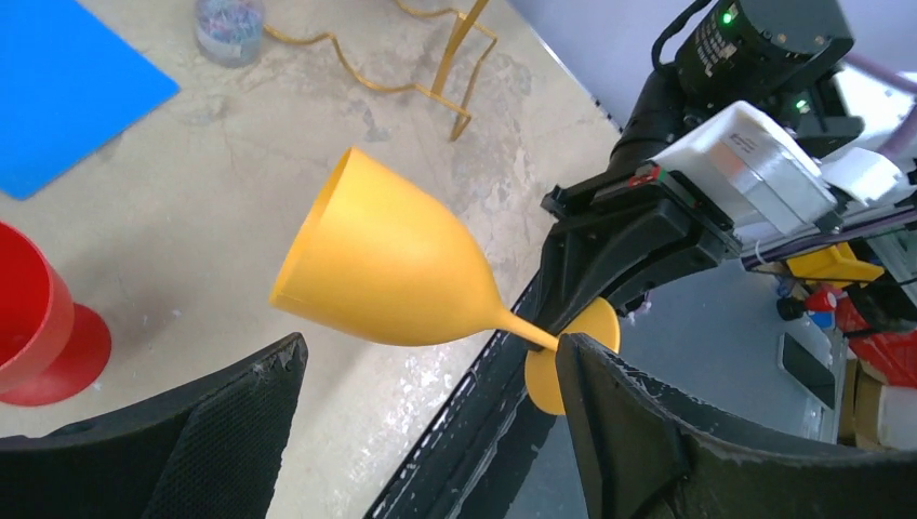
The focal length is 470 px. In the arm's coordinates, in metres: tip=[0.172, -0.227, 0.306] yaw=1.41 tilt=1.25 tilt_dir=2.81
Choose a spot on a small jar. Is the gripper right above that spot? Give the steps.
Small jar: at (224, 53)
Spot straight below the gripper: (293, 407)
Gap right in the picture: about -0.111 m
Gap up in the picture: about 0.315 m
Picture right, in the arm's axes = (cos(yaw), sin(yaw)) = (cos(1.41), sin(1.41)) = (0.160, 0.987)
Picture up, in the arm's axes = (-sin(yaw), cos(yaw)) = (-0.987, 0.160)
Move = gap right * picture right + gap up * picture up = -0.111 * (0.160, 0.987) + 0.315 * (-0.987, 0.160) = (-0.329, -0.059) m
Goal = tip + move = (0.172, -0.227) + (-0.329, -0.059) = (-0.157, -0.286) m
Distance to move = sqrt((-0.329)^2 + (-0.059)^2) = 0.334 m
Lined up (within 0.02 m)? 0.334 >= 0.02, so no
